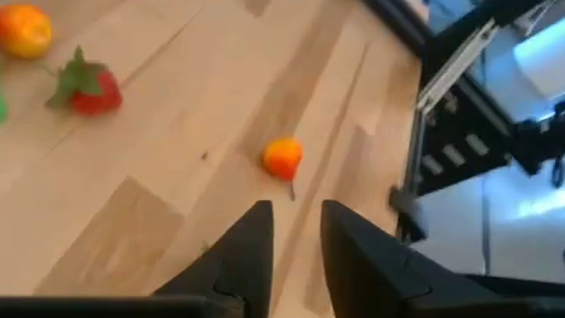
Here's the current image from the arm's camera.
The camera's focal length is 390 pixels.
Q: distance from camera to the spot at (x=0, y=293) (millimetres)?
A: about 182 mm
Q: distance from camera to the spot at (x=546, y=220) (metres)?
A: about 2.896 m
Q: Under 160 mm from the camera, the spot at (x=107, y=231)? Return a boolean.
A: false
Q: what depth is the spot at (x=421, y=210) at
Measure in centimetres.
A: about 42.0 cm
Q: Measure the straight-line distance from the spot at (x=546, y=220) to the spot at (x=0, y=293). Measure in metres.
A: about 3.412 m
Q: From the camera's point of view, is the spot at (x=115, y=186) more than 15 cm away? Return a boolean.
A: true
